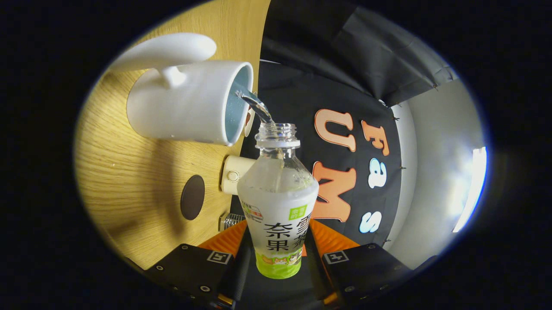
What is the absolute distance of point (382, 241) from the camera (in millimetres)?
750

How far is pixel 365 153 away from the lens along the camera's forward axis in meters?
0.834

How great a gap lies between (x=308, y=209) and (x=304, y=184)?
0.021 m

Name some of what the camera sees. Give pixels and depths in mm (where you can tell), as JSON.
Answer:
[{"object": "wooden table", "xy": [116, 172]}, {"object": "white cup", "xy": [185, 107], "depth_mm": 46}, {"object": "black cloth wall", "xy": [345, 64], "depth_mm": 761}, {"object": "clear plastic bottle", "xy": [278, 202]}, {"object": "dark round coaster", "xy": [192, 197]}, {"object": "metal clip", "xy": [230, 220]}]

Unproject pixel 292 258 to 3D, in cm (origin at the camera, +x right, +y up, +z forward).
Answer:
(1.2, -11.0, 10.6)

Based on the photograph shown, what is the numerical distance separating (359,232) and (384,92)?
4.788ft

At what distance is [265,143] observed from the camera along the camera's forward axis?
0.088 m

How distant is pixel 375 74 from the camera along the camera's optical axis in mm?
772

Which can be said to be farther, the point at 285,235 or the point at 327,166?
the point at 327,166

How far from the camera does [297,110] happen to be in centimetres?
79.5

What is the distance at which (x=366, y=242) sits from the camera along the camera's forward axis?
0.704 m

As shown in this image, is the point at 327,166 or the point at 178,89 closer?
the point at 178,89

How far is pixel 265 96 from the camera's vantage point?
2.547ft

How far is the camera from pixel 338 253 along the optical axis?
65mm

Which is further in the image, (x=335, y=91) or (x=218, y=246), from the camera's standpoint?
(x=335, y=91)

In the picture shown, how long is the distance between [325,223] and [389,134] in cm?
107.5

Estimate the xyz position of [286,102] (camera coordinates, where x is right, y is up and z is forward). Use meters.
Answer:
(0.041, 0.408, 0.794)

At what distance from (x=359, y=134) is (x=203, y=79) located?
1.015 metres
